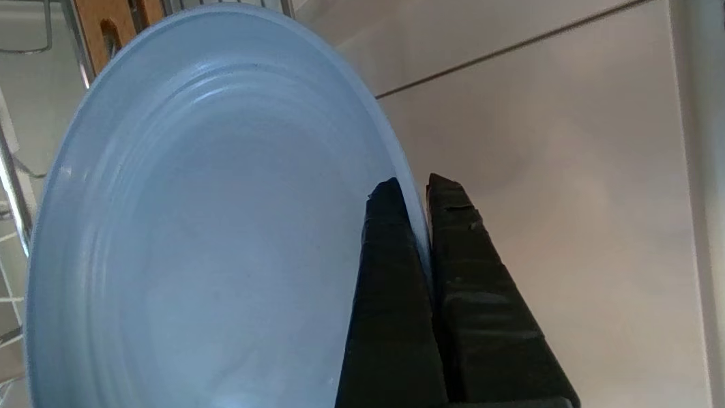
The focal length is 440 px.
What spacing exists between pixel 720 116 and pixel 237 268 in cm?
23.9

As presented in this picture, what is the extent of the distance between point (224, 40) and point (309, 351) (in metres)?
0.12

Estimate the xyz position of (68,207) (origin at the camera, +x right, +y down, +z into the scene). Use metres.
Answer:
(-0.137, 0.002, 0.210)

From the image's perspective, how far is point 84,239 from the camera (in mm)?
212

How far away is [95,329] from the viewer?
209 millimetres

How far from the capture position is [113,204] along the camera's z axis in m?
0.21

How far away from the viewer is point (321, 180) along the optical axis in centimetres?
16.4

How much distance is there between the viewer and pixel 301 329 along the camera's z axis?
0.17 m

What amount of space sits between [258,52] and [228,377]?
13.2 centimetres

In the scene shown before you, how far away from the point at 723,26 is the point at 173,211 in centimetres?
26.7

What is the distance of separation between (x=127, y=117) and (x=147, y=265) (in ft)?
0.22

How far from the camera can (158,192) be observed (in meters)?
0.20

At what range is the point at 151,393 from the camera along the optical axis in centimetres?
19.9

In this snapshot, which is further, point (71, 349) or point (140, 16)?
point (140, 16)

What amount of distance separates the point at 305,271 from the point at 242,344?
45 millimetres

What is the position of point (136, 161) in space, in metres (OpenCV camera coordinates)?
(-0.103, -0.019, 0.205)

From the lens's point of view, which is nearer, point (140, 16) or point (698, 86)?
point (698, 86)

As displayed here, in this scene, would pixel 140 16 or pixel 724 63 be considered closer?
pixel 724 63

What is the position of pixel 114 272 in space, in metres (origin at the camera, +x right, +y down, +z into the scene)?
(-0.116, 0.032, 0.210)

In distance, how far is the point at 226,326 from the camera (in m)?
0.19

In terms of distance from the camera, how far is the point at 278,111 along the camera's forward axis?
0.17m
